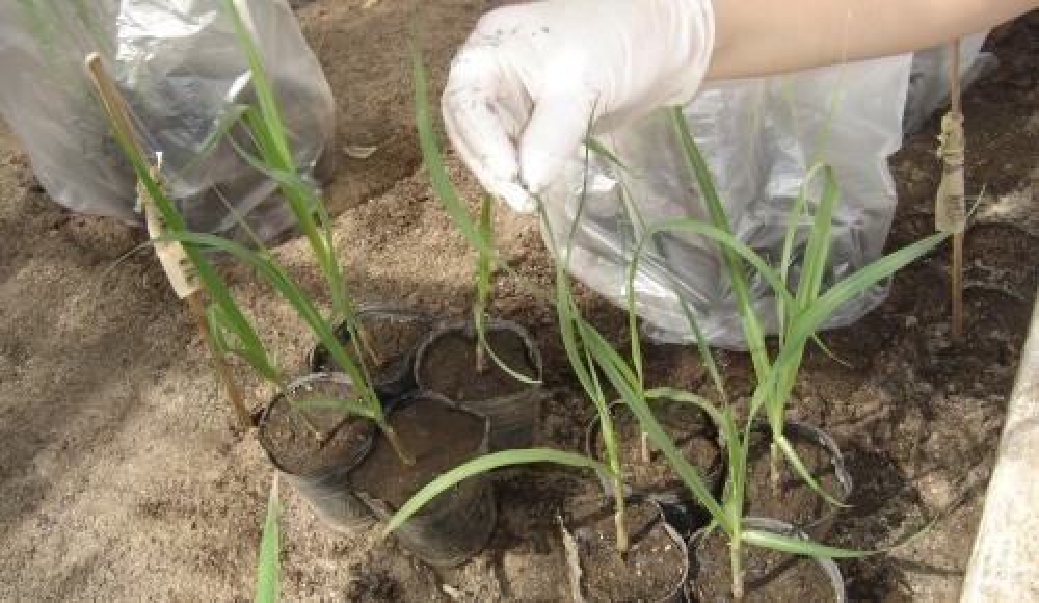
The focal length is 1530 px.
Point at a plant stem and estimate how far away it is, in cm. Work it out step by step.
Position in the image: (620, 518)
Edges: (616, 479), (622, 556)
Apparent size = √((622 - 616)² + (556 - 479)²) = 77 px
Real size ≈ 4.5 cm
Depth = focal length · real size / apparent size = 1530 · 4.5 / 77 = 89.4 cm
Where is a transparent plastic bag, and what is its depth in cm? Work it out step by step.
Position in the image: (747, 184)
Edges: (568, 267), (900, 121)
Apparent size = √((900 - 568)² + (267 - 121)²) = 363 px
Real size ≈ 25.2 cm
Depth = focal length · real size / apparent size = 1530 · 25.2 / 363 = 106.2 cm
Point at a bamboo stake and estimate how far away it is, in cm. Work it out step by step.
Position in the image: (156, 227)
Edges: (94, 53), (244, 431)
Apparent size = √((244 - 94)² + (431 - 53)²) = 407 px
Real size ≈ 25.6 cm
Depth = focal length · real size / apparent size = 1530 · 25.6 / 407 = 96.2 cm
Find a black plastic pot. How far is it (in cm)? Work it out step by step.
Position in the image: (400, 481)
Edges: (412, 394), (449, 564)
Apparent size = √((449 - 412)² + (564 - 394)²) = 174 px
Real size ≈ 11.0 cm
Depth = focal length · real size / apparent size = 1530 · 11.0 / 174 = 96.7 cm
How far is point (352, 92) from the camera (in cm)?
137.2
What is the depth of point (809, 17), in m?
0.899
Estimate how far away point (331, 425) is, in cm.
99.0
